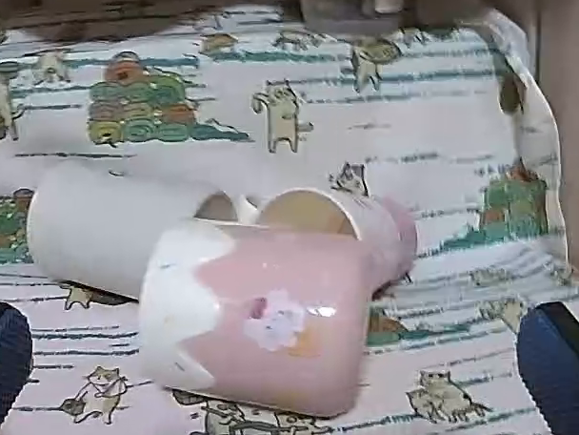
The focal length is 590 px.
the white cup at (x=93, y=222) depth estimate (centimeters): 33.0
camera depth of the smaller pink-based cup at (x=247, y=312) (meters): 0.225
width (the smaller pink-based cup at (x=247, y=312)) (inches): 3.7
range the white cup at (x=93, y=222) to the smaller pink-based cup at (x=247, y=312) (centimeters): 14.3
